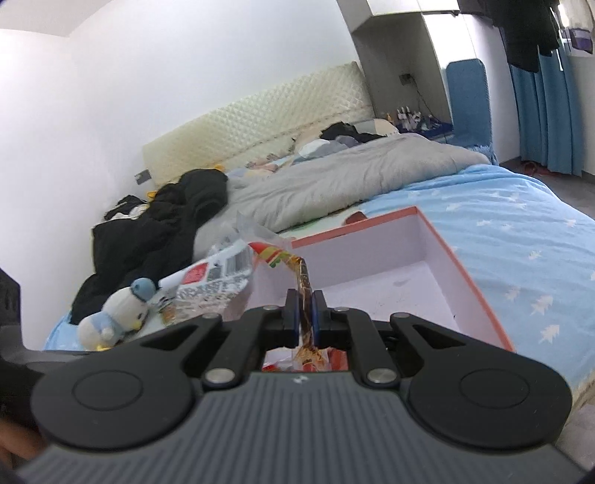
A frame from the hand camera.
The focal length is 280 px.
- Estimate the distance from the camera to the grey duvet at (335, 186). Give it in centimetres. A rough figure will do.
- ~82 cm
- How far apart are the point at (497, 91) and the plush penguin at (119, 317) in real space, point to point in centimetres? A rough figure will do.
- ~241 cm
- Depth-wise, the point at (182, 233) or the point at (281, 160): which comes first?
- the point at (182, 233)
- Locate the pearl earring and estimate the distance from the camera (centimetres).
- not in the image
